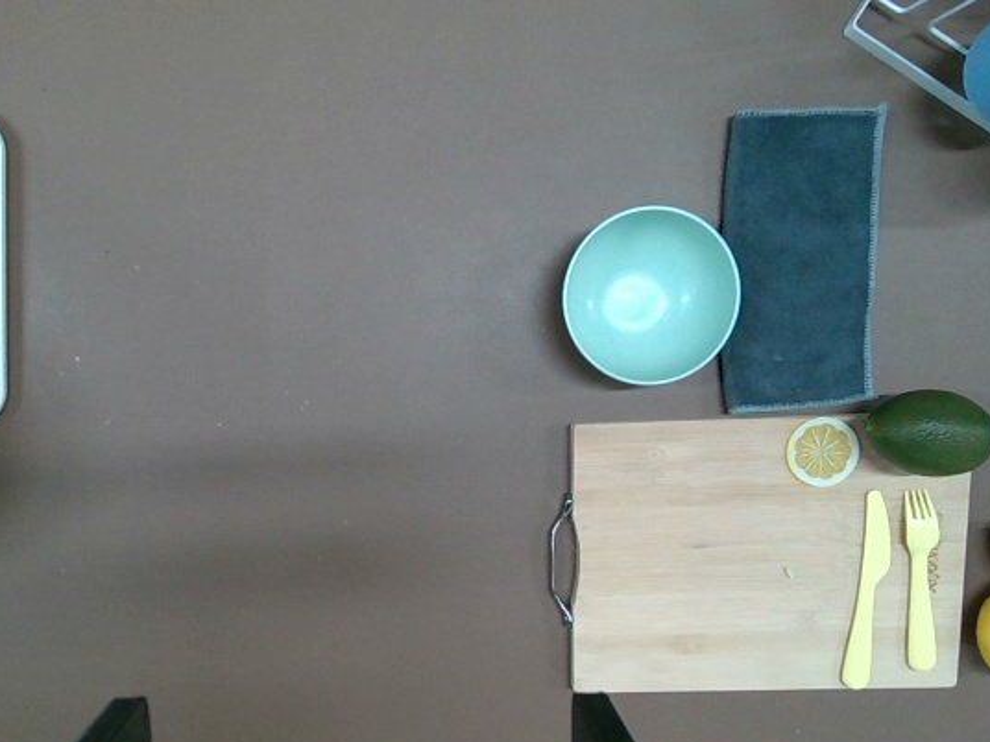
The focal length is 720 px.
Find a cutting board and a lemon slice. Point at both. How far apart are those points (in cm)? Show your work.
Cutting board: pixel (721, 563), depth ≈ 60.5 cm
Lemon slice: pixel (822, 447), depth ≈ 58.8 cm
Difference in the image plane ≈ 12.6 cm
Depth difference = 60.5 − 58.8 = 1.7 cm
Distance = √(difference in the image plane² + depth difference²) = √(12.6² + 1.7²) = 12.7 cm
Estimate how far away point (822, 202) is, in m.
0.57
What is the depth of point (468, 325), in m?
0.60
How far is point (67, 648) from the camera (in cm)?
64.3
